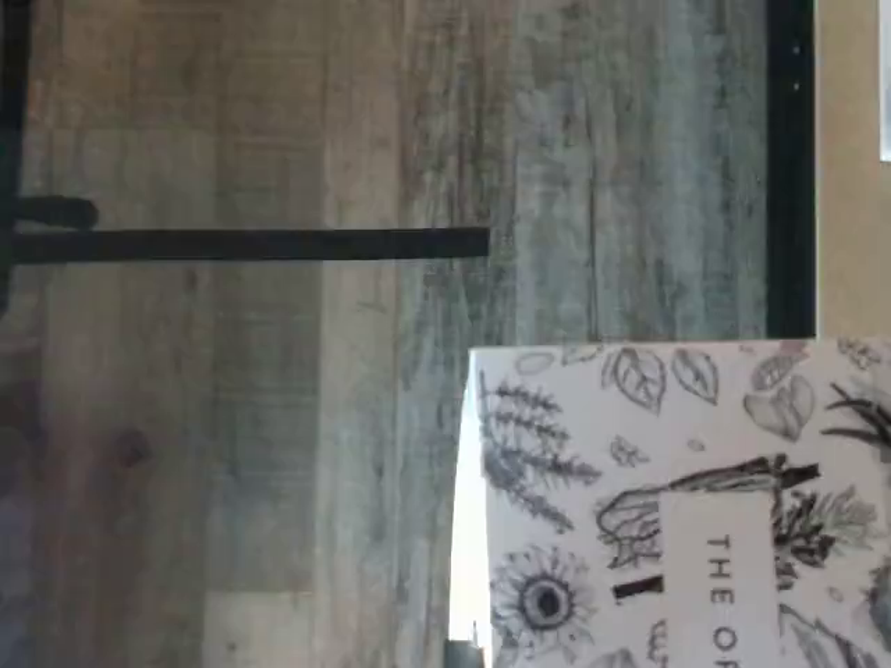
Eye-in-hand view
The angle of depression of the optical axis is 84 degrees.
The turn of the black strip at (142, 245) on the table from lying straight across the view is 1 degree.
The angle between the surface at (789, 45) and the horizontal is 88 degrees.
